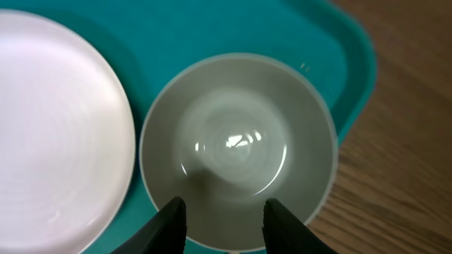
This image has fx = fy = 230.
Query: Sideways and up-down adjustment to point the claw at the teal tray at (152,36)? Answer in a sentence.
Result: Jog 59 millimetres to the left and 60 millimetres up.
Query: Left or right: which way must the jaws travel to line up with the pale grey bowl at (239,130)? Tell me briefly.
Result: Going by the photo, right.
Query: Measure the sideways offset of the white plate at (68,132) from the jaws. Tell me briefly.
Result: Probably 123 millimetres to the left.
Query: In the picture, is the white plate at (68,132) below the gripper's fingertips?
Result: No.
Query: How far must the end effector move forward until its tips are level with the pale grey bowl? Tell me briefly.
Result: 94 millimetres ahead.
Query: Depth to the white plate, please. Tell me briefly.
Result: Around 179 millimetres.
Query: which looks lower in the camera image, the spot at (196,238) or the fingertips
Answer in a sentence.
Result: In the camera image, the spot at (196,238) appears lower than the fingertips.
